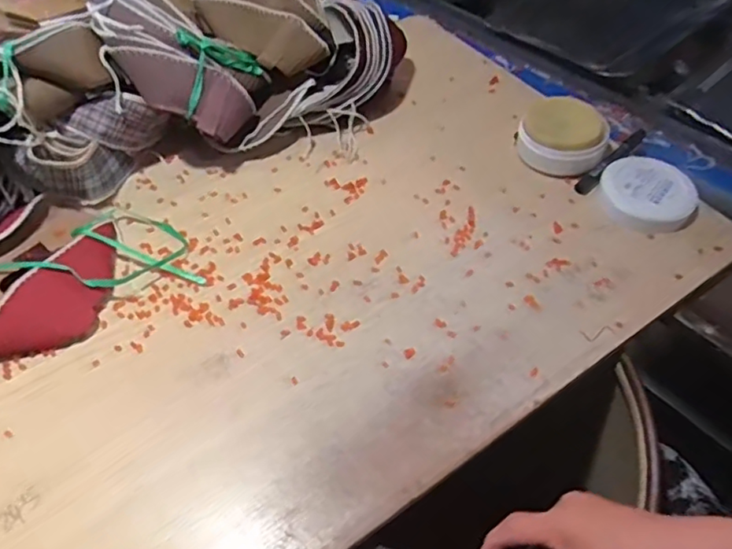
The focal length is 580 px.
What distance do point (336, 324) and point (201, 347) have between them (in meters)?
0.133

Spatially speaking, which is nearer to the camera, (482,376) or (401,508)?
(401,508)

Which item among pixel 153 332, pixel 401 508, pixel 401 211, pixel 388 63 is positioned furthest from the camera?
pixel 388 63

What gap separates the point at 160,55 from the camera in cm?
62.7

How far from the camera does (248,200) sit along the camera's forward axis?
68.6cm

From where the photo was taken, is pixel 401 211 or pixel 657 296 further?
pixel 401 211

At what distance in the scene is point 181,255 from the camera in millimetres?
636

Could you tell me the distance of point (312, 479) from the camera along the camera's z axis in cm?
48.5

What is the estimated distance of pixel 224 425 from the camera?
20.37 inches

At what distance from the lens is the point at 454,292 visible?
593mm

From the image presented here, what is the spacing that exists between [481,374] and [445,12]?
767 mm

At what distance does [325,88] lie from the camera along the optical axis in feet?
2.426

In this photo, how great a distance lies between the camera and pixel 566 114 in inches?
26.18

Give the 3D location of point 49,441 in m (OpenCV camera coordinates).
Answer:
(-0.282, 0.149, 0.514)

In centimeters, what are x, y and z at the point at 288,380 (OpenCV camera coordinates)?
(-7.2, 9.9, 54.1)

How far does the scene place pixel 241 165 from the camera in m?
0.720

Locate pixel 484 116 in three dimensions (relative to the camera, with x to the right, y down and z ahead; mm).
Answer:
(161, -214, 786)

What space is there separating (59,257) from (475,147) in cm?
50.1

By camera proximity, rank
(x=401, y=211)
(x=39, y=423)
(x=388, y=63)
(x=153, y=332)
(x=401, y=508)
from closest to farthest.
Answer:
(x=401, y=508), (x=39, y=423), (x=153, y=332), (x=401, y=211), (x=388, y=63)

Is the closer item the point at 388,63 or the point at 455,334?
the point at 455,334

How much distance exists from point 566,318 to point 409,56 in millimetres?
493

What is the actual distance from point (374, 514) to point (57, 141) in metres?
0.510

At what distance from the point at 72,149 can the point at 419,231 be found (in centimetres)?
39.4
